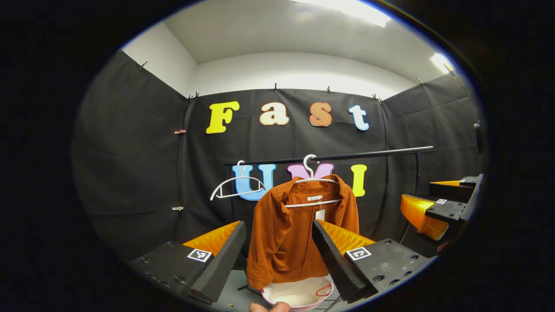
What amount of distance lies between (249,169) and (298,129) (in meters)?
0.517

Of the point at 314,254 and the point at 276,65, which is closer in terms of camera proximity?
the point at 314,254

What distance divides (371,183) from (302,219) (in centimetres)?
88.2

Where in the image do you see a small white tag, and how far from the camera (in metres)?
(319, 214), 0.471 metres

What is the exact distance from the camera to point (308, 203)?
1.544 feet

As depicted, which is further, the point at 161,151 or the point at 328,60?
the point at 328,60

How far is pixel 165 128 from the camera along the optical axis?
0.815m

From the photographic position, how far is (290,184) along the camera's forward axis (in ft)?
1.407

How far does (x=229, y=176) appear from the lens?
1.004 metres

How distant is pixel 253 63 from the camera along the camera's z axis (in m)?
1.393

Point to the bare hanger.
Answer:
[236,187]

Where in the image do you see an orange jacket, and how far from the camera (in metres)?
(299, 234), 0.467 metres

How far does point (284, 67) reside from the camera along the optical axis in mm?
1374

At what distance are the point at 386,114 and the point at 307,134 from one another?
92.0cm

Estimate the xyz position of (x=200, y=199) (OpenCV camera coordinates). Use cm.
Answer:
(-62.5, 38.3, 96.3)

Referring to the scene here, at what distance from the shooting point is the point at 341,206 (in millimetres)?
427

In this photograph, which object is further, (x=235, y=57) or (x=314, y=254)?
(x=235, y=57)

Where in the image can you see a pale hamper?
(297, 294)

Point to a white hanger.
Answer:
(309, 173)

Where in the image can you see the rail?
[346, 157]

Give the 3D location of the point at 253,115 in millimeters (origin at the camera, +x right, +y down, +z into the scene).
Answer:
(-191, -398, 1085)

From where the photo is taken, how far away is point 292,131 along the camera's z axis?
1.064 m

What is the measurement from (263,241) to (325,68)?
196.0 cm
